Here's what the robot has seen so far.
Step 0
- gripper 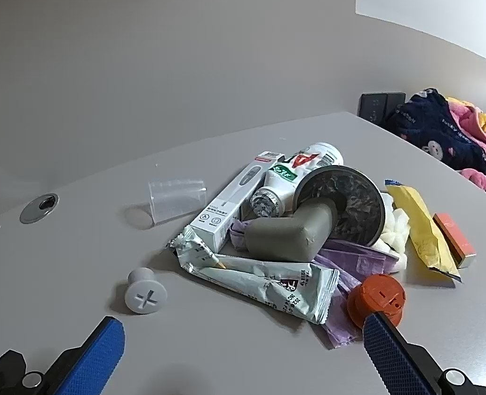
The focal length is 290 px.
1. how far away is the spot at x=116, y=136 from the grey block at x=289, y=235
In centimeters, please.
29.7 centimetres
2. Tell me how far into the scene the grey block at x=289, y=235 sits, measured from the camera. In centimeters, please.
21.5 centimetres
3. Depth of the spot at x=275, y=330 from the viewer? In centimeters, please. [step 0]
19.0 centimetres
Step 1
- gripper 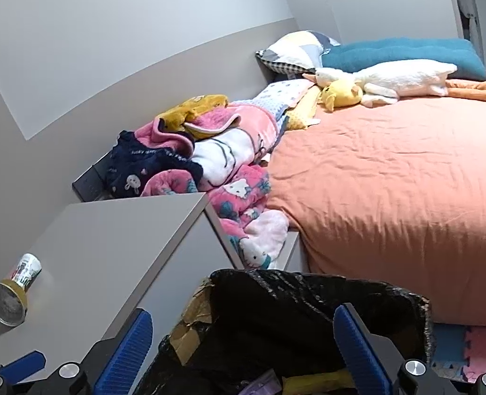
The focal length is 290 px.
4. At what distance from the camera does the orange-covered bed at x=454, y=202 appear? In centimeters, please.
60.9 centimetres
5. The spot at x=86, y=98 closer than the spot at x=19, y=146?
No
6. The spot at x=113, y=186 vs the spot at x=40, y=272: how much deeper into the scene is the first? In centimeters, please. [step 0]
12.1 centimetres
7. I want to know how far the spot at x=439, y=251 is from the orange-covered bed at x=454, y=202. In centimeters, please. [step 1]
13.6 centimetres
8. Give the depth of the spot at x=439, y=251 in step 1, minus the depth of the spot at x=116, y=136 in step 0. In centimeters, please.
22.1 centimetres
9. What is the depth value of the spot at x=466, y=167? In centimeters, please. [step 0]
46.8 centimetres
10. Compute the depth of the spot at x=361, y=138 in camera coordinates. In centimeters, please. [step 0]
46.0 centimetres
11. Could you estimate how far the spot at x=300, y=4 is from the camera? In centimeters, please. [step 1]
227.2 centimetres
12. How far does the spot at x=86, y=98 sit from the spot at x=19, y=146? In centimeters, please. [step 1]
25.9 centimetres
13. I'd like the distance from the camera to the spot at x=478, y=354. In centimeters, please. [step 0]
14.9 centimetres
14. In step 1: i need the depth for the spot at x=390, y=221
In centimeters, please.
66.9 centimetres
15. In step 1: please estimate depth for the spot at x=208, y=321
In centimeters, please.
41.6 centimetres
